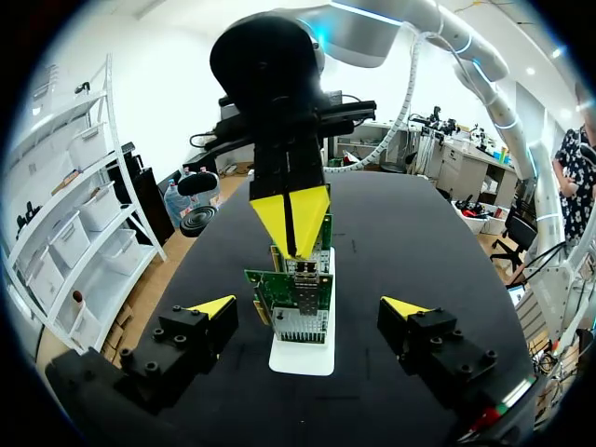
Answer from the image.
the point at (176, 168) z distance from camera:
198.2 cm
the point at (313, 83) z-depth:
11.5 cm
estimated depth of the point at (289, 169):
12.4 cm
extra camera distance the point at (356, 198) compared to the point at (438, 292):
25.9 cm
camera-to-point at (223, 135) distance:
13.5 cm
distance between the point at (289, 169) and the point at (313, 309):
10.7 cm
the point at (313, 309) distance from lens:
14.7 cm
spatial distance the point at (313, 83) to the point at (356, 198):
43.4 cm
